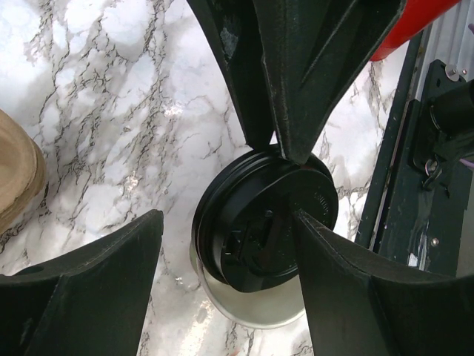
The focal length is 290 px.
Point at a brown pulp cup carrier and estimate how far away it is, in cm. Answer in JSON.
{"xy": [22, 161], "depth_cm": 18.1}
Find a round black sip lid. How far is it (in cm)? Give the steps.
Pixel: (242, 236)
Edge pixels: (215, 277), (303, 166)
Size in pixels = sqrt((303 - 215)**2 + (277 - 166)**2) = 142 px
True size ~ 7.5 cm
Depth = focal length * true size / size in pixels = 290 * 7.5 / 142 = 15.3 cm
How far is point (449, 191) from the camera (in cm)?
40.2
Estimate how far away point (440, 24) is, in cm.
49.0
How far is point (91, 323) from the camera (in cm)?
7.9
